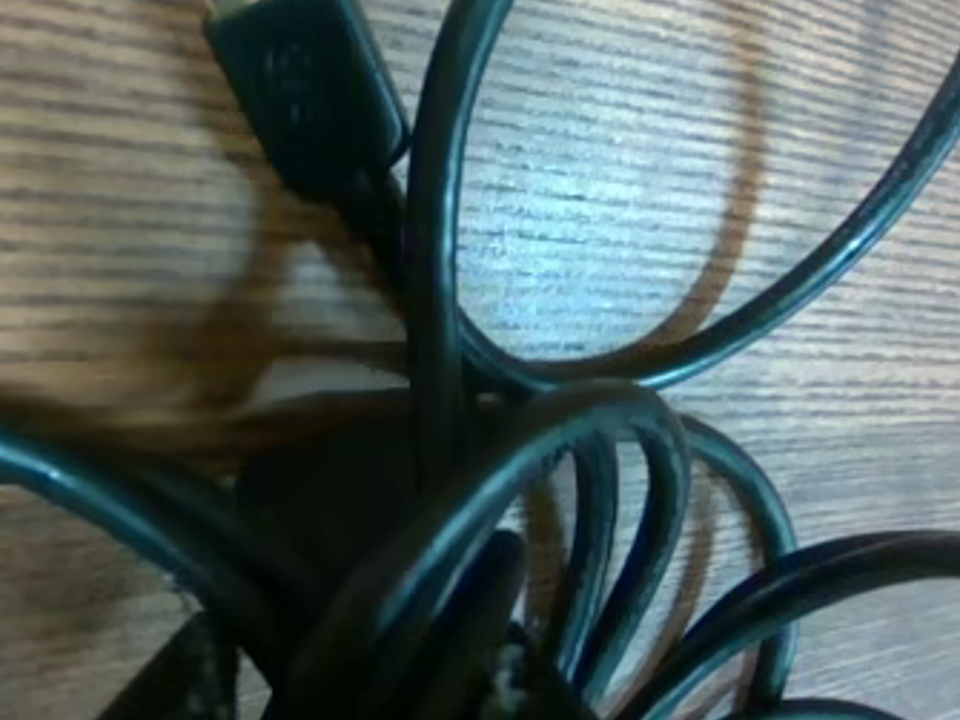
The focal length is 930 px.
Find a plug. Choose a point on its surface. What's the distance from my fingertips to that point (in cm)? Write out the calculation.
Where the fingertips would meet: pixel (356, 662), depth: about 9.5 cm
Plug: pixel (290, 38), depth: about 9.1 cm
Forward = object depth - fingertip depth = 9.1 - 9.5 = -0.4 cm
Right of the fingertips: about -0.6 cm
Down from the fingertips: about -6.3 cm
Distance = sqrt(forward^2 + right^2 + down^2) = sqrt((-0.4)^2 + (-0.6)^2 + (-6.3)^2) = 6.3 cm
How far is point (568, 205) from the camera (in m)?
0.13
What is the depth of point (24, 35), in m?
0.09
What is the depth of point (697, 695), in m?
0.17
